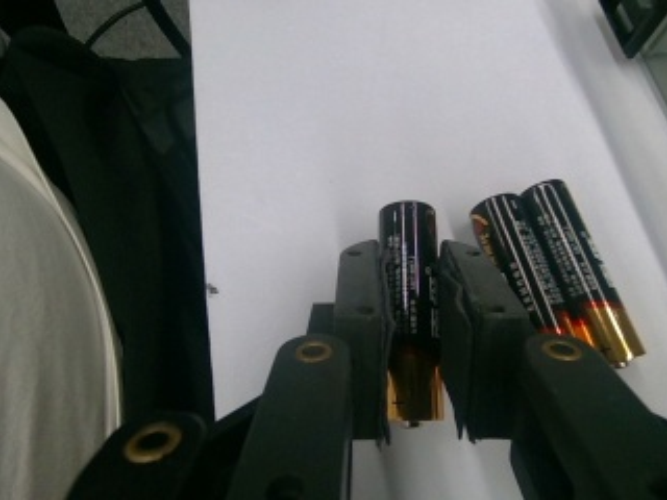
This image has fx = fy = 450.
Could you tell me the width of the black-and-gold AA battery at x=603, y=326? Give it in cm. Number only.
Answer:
1.2
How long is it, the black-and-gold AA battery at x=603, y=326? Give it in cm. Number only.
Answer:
4.9
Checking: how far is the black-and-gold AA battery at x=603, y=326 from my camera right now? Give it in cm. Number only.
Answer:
10.6
